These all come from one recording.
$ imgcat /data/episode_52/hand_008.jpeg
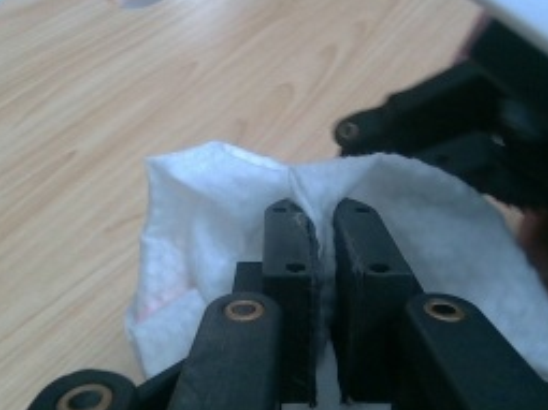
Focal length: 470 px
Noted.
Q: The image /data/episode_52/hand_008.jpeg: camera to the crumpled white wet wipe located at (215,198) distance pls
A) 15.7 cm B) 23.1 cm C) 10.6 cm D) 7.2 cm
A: C
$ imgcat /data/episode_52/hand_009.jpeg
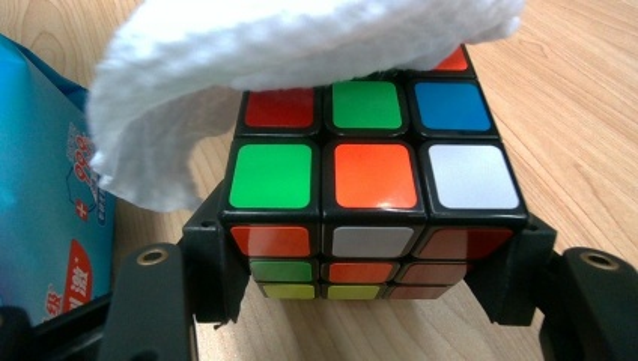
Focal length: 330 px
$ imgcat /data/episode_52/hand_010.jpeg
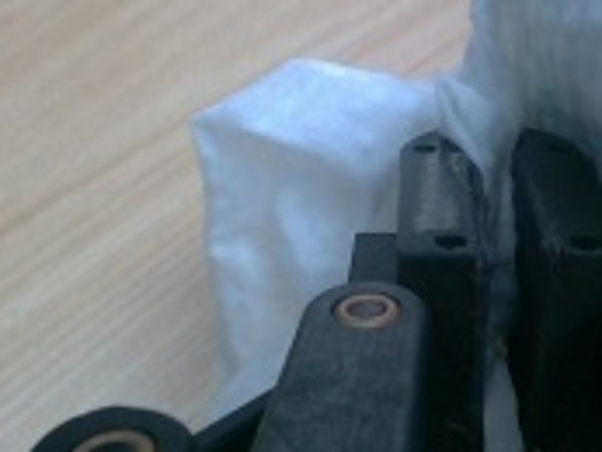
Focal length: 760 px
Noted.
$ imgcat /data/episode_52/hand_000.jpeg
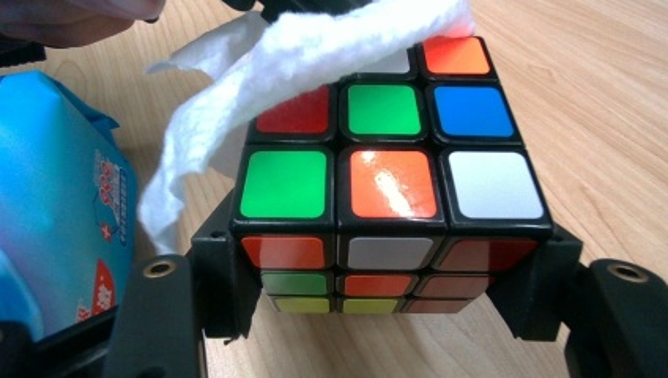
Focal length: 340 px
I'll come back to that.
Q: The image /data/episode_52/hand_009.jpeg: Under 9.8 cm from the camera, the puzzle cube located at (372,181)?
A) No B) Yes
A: B
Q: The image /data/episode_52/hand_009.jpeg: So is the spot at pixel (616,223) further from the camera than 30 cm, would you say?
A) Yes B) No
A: B
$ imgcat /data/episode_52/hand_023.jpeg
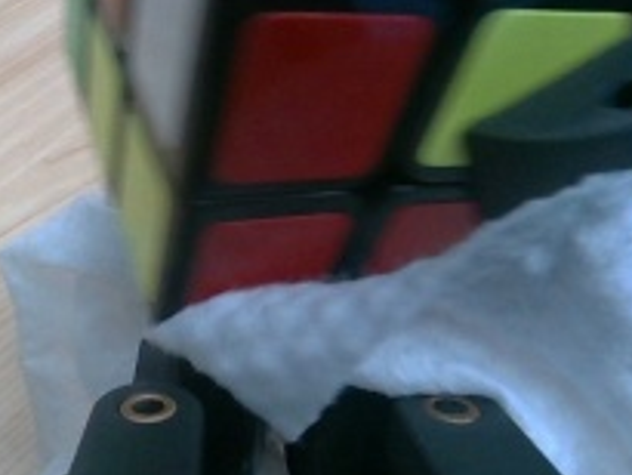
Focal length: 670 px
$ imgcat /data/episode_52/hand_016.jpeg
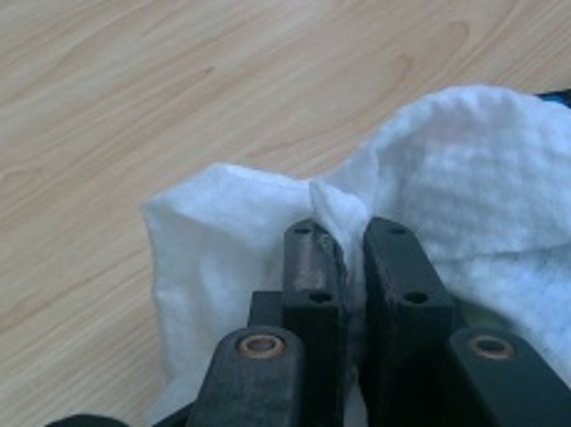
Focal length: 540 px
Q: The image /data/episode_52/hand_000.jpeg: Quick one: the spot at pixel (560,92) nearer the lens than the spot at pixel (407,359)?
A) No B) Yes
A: A
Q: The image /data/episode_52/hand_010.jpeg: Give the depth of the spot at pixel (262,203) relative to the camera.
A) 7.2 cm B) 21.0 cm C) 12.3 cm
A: C
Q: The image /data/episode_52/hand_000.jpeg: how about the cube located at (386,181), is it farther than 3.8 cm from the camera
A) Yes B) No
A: A
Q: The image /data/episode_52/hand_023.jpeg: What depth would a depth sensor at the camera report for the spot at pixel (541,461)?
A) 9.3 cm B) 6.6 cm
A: B
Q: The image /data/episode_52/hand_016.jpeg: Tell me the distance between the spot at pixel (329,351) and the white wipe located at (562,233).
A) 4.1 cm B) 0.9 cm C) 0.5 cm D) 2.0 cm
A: A
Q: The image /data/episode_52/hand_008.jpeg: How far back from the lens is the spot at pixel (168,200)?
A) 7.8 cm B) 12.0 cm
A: B
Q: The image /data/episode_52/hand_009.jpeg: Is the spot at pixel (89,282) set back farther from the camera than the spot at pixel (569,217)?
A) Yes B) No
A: B
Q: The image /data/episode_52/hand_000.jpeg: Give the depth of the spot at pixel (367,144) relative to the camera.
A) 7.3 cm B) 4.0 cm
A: A
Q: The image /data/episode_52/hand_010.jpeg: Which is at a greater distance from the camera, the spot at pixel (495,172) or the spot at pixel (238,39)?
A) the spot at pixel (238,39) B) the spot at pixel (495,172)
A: A
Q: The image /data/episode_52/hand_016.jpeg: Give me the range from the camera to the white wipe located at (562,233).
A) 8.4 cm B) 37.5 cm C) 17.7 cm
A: A
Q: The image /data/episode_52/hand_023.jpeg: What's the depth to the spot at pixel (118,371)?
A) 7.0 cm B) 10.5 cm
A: B
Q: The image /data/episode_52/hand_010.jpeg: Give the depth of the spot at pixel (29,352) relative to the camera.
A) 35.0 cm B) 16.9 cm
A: B
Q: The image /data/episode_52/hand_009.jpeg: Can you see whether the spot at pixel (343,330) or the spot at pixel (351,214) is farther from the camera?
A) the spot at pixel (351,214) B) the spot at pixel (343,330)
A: B
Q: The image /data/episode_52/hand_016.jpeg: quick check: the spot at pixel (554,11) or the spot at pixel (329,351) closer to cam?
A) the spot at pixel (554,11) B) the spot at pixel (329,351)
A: B
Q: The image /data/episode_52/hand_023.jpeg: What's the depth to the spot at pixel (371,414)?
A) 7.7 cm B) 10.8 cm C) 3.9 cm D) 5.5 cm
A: A
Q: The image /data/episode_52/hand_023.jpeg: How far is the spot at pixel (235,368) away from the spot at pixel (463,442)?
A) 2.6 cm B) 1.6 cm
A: A
